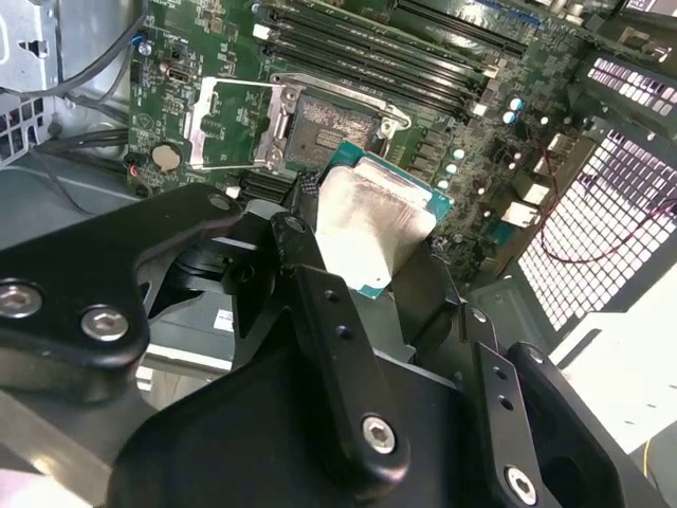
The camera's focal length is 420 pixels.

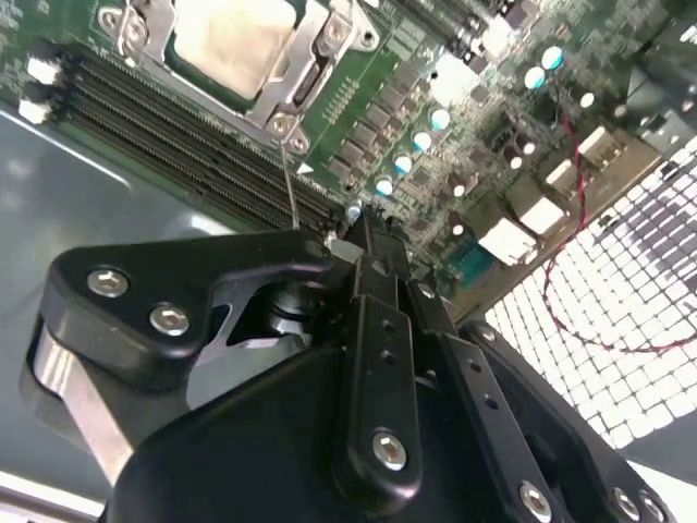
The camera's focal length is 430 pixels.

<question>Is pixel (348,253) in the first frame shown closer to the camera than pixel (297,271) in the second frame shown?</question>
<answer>No.</answer>
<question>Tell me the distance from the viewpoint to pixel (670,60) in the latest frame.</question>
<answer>6.5 in.</answer>
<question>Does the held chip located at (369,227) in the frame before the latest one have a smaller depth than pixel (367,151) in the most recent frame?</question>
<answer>Yes.</answer>
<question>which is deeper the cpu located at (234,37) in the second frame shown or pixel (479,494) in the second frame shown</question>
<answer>The cpu located at (234,37) in the second frame shown.</answer>
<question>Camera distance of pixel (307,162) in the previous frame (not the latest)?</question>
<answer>12.4 in.</answer>
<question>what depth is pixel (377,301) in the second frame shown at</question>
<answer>3.9 in.</answer>
